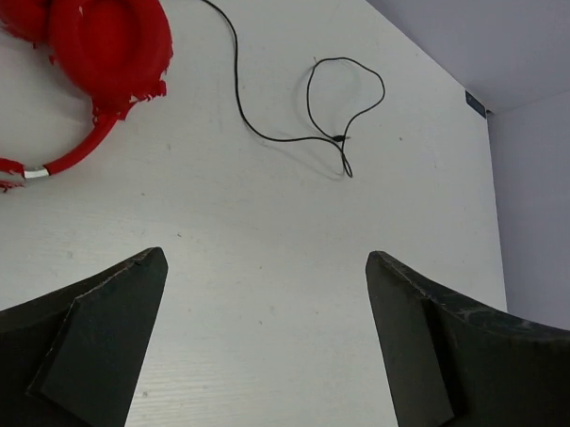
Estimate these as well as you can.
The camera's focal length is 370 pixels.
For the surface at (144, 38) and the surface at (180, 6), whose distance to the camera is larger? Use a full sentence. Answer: Of the pair the surface at (144, 38) and the surface at (180, 6), the one farther out is the surface at (180, 6).
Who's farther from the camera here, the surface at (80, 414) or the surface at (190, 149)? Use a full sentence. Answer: Given the surface at (80, 414) and the surface at (190, 149), the farther one from the lens is the surface at (190, 149).
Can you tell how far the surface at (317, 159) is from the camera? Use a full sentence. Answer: Along the camera's viewing axis, the surface at (317, 159) is 464 mm out.
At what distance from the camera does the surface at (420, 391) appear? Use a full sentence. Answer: In this image, the depth of the surface at (420, 391) is roughly 94 mm.
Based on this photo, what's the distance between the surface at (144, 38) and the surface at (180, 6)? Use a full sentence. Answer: The segment joining the surface at (144, 38) and the surface at (180, 6) has a length of 134 mm.
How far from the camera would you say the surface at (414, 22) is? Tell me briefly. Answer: The depth of the surface at (414, 22) is 652 mm.
